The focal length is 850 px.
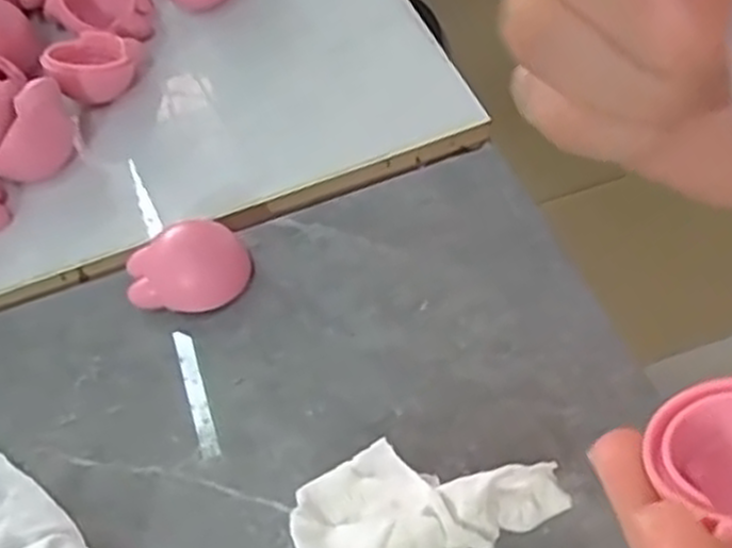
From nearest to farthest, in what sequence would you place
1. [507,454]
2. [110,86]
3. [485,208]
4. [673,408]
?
[673,408] → [507,454] → [485,208] → [110,86]

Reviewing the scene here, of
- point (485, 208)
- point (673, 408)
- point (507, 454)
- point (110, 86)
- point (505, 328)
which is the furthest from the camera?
point (110, 86)

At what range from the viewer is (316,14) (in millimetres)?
324

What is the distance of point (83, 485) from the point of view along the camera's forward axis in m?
0.216

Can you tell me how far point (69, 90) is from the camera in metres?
0.294

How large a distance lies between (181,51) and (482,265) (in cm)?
15.1

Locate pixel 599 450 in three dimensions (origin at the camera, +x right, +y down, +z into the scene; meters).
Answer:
(0.038, 0.029, 0.135)

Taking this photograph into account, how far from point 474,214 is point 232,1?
0.466 feet

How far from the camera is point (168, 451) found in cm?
21.8

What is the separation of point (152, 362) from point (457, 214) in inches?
3.86

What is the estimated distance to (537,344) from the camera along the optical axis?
22.3cm

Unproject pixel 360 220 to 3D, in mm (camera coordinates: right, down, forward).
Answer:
(-1, -16, 258)

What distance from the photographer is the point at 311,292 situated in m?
0.243

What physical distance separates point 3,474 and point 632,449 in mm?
163

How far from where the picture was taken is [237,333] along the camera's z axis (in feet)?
0.781

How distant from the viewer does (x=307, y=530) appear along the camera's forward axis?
187mm

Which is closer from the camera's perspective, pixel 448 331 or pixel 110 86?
pixel 448 331

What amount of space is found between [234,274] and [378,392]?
0.056 m

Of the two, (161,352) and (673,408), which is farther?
(161,352)

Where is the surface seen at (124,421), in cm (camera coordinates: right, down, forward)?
(-6.3, 3.9, 22.6)

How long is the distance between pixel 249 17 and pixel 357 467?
19.6 cm

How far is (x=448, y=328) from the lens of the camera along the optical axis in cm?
23.1

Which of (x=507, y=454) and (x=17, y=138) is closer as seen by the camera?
(x=507, y=454)
